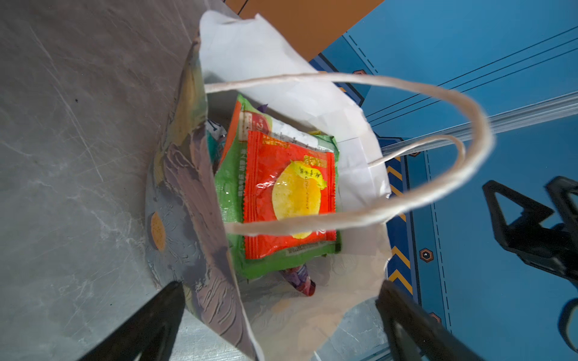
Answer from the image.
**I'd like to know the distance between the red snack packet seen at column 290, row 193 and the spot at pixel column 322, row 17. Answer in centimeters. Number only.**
44.4

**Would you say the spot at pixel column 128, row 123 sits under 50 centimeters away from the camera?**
Yes

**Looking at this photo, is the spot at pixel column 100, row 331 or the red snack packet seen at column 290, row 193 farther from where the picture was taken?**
spot at pixel column 100, row 331

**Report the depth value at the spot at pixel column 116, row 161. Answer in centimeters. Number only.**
27.0

